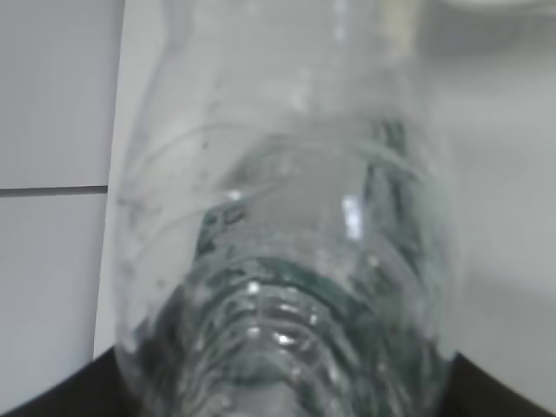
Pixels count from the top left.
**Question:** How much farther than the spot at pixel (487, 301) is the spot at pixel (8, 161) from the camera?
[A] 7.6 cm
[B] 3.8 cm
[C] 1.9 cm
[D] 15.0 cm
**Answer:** D

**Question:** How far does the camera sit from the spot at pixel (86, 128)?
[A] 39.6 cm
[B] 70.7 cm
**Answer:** A

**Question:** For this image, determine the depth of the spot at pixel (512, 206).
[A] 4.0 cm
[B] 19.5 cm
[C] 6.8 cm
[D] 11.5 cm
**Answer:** B

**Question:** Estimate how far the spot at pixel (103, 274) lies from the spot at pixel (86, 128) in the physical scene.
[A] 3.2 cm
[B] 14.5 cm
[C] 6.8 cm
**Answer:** B

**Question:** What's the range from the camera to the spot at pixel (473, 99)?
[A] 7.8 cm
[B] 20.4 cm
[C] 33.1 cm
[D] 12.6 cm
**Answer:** B

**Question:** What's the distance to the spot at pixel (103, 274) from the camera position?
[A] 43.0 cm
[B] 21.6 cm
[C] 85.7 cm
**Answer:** A

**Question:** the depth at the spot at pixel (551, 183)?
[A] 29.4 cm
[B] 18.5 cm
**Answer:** B

